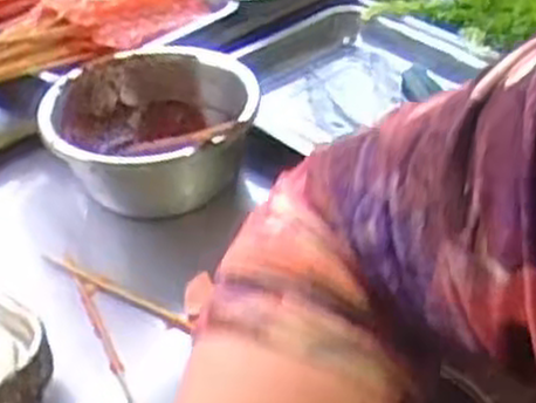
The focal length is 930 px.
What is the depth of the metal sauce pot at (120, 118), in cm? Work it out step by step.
Opposite edges: (35, 116), (256, 115)
True span ≈ 21.0 cm
Span in pixels = √((256 - 35)² + (116 - 115)²) = 221 px
Distance = focal length × true span / span in pixels = 930 × 21.0 / 221 = 88.4 cm
